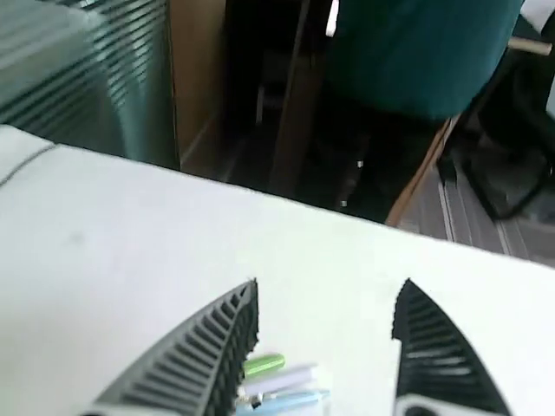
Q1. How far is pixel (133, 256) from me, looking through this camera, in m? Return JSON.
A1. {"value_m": 0.444}

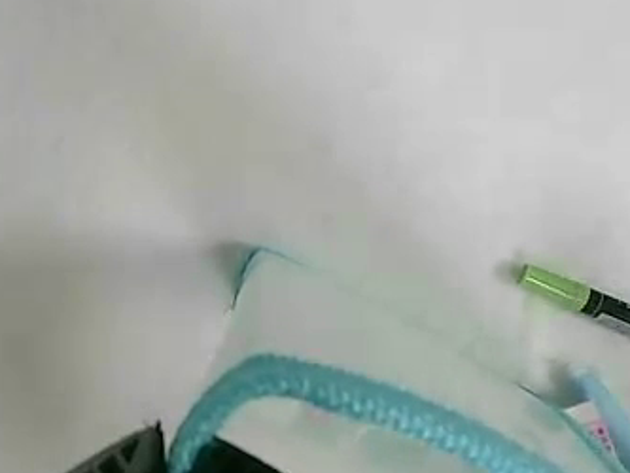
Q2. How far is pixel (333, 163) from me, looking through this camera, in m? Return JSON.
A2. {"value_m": 0.320}

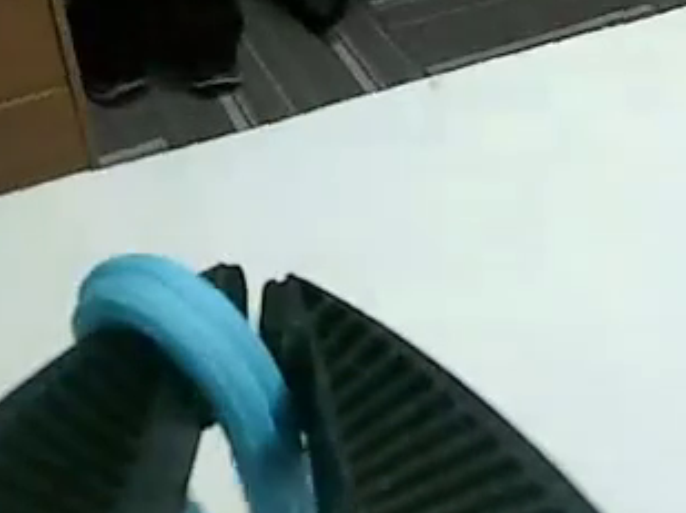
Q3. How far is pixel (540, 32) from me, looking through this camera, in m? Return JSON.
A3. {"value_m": 1.899}

